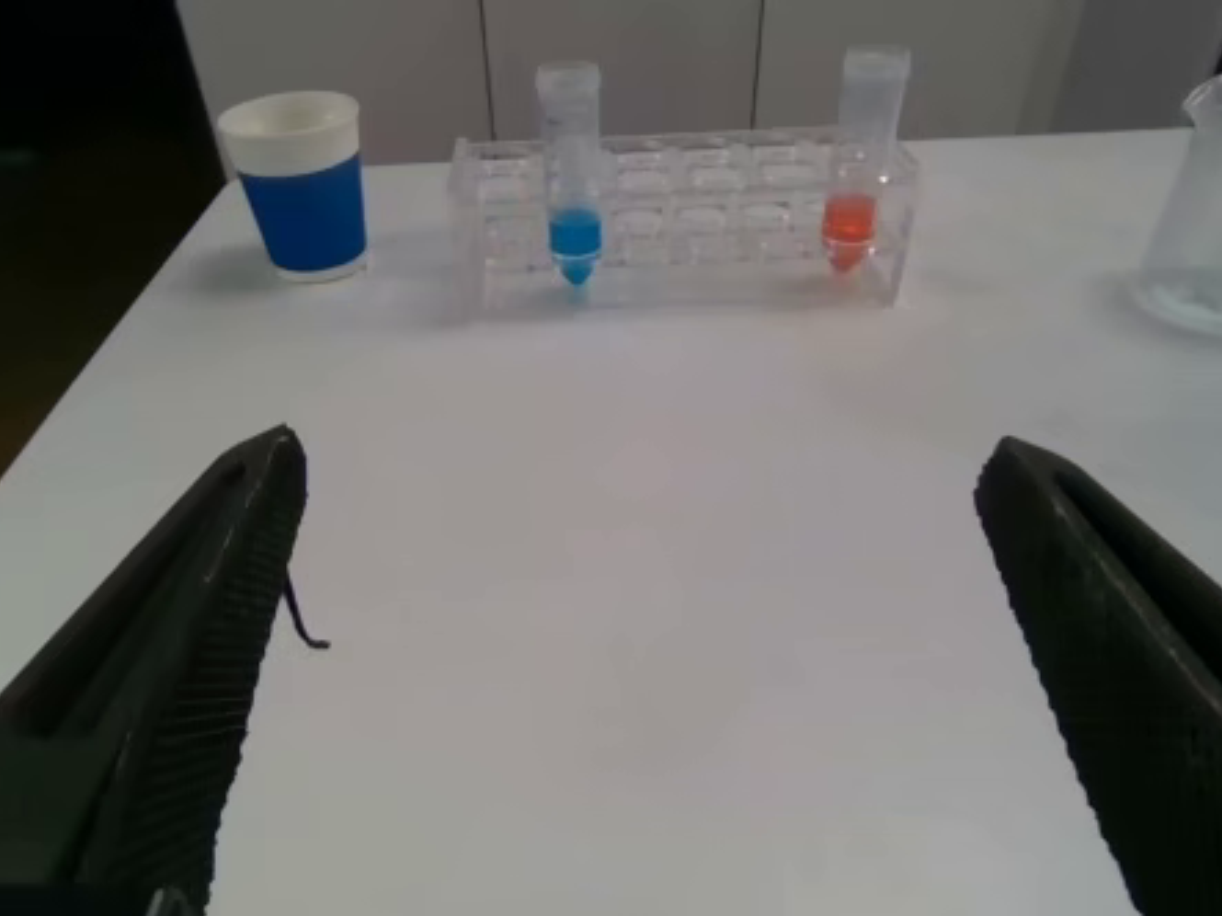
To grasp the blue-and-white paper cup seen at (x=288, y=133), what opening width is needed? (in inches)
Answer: ~2.5 inches
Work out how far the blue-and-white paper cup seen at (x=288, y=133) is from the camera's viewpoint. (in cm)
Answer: ~46.9 centimeters
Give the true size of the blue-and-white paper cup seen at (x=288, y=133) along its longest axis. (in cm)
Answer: ~10.5 centimeters
